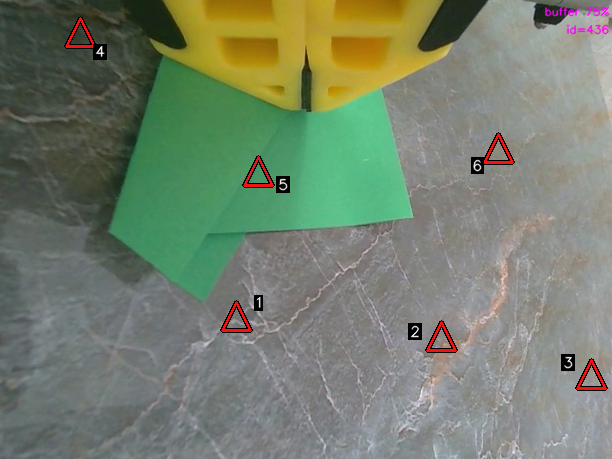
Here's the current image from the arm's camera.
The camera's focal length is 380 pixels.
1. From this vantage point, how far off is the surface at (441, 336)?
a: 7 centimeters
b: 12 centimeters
b
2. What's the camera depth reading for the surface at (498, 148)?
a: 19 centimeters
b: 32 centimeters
a
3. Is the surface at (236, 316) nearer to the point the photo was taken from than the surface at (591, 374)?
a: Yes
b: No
a
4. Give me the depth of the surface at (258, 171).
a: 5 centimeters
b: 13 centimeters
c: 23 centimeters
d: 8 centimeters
d
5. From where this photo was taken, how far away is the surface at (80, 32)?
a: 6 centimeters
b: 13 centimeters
a
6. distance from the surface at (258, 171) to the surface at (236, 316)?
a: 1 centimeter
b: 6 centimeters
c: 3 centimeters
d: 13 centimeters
c
